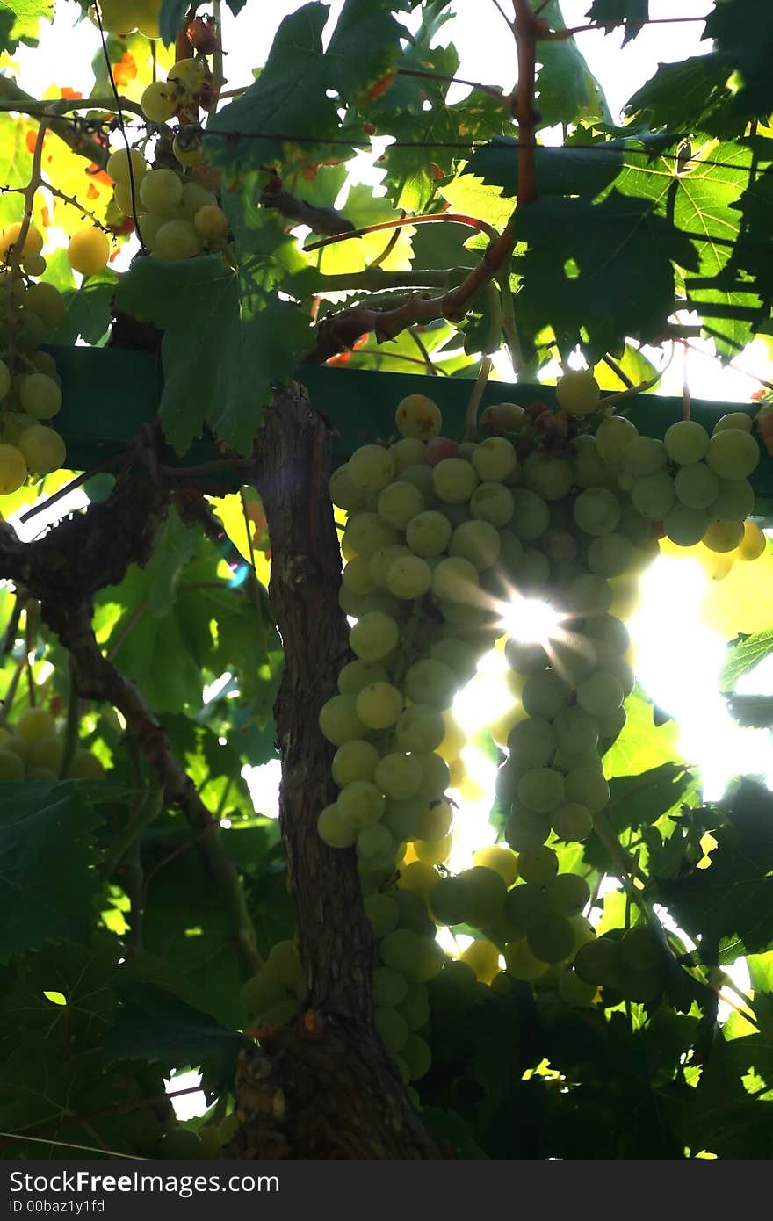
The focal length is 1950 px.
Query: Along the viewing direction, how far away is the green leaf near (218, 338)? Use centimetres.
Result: 84.8 cm
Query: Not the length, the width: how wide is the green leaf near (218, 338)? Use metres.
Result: 0.081 m
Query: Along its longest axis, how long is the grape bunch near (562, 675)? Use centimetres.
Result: 28.5 cm
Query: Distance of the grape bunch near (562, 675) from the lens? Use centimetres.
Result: 78.1 cm
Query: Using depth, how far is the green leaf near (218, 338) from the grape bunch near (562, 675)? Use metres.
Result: 0.214 m
